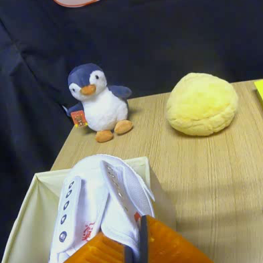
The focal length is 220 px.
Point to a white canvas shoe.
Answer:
[95, 205]

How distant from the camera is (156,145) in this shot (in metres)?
0.509

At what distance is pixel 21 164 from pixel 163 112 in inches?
26.26

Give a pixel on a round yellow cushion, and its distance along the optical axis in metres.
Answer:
(202, 103), 0.420 metres

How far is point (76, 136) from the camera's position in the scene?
0.636 metres

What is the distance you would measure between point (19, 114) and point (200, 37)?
750 mm

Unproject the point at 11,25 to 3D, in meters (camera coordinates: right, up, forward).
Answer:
(-0.497, 0.499, 0.706)

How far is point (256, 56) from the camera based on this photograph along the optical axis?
563 millimetres

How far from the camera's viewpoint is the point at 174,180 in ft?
1.366

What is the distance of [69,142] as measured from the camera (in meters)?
0.626

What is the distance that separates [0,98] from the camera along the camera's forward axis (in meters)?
0.768

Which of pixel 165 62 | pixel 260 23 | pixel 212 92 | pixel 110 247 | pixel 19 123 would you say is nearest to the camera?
pixel 110 247

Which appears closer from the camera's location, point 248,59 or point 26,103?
point 248,59

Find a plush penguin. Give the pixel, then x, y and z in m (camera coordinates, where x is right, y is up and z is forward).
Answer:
(97, 102), at (-0.083, 0.081, 0.535)

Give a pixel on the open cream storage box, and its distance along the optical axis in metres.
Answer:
(22, 239), 0.241 metres

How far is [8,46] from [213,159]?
87.8 centimetres

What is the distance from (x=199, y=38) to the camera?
1.934 feet

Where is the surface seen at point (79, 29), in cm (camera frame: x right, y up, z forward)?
(-18.6, 41.0, 68.4)

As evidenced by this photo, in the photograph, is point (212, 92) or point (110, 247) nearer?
point (110, 247)

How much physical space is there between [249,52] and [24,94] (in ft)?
2.824

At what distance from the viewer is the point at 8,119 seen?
805 mm
